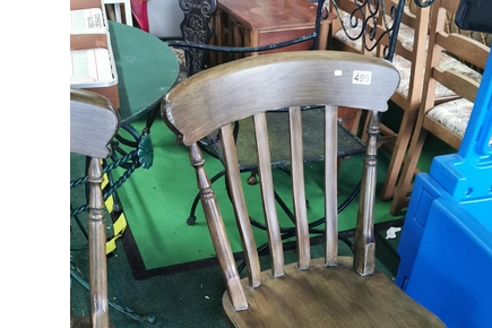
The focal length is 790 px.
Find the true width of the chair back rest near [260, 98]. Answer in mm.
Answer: Approximately 451mm
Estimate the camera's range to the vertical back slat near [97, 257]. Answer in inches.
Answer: Approximately 51.8in
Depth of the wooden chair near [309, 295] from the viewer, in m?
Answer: Approximately 1.494m
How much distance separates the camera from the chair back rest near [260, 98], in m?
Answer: Approximately 1.370m
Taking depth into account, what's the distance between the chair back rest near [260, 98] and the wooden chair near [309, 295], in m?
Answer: Approximately 0.374m
